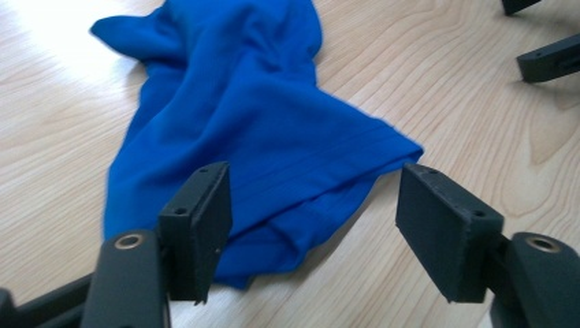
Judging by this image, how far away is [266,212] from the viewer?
5.17 inches

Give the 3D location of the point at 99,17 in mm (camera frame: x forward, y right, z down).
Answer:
(241, -155, -120)

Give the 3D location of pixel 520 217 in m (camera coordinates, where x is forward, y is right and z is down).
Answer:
(0.154, 0.121, 0.029)

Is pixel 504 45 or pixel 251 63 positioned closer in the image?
pixel 251 63

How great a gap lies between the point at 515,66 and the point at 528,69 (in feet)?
0.093

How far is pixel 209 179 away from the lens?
0.282ft

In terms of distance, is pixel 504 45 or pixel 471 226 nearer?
pixel 471 226

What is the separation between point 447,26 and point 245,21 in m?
0.172

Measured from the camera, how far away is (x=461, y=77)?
0.210 m

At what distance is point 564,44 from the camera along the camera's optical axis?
17.9 cm

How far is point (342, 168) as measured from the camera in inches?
5.71

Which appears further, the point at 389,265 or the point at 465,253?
the point at 389,265

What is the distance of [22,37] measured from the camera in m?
0.225

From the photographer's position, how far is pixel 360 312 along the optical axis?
0.424 feet

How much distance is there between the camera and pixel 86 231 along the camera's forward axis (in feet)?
0.479

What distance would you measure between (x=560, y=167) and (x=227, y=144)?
0.189m

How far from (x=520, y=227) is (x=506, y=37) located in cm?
16.9

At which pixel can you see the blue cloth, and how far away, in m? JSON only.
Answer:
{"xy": [261, 137], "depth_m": 0.143}
